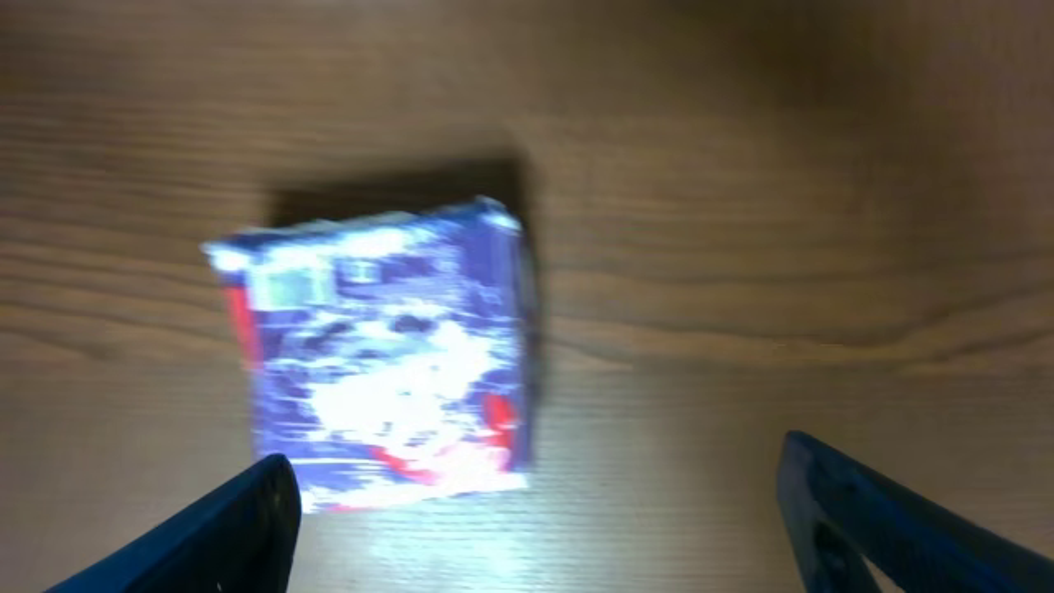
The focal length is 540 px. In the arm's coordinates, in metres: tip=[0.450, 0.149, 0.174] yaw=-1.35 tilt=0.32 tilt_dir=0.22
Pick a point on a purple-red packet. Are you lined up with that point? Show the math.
Purple-red packet: at (382, 298)
Going straight down, the gripper lands at: (523, 343)
Error right in the image ≈ -0.057 m
Error up in the image ≈ 0.020 m
Image right, in the arm's axes = (cos(yaw), sin(yaw)) = (cos(-1.35), sin(-1.35)) = (0.219, -0.976)
Image up, in the arm's axes = (-sin(yaw), cos(yaw)) = (0.976, 0.219)
Move = error right × image right + error up × image up = -0.057 × (0.219, -0.976) + 0.020 × (0.976, 0.219) = (0.007, 0.060) m
New position = tip + move = (0.450, 0.149) + (0.007, 0.060) = (0.457, 0.209) m
Length of the move = √(0.007² + 0.060²) = 0.060 m
Lined up (within 0.02 m)? 0.060 ≥ 0.02, so no
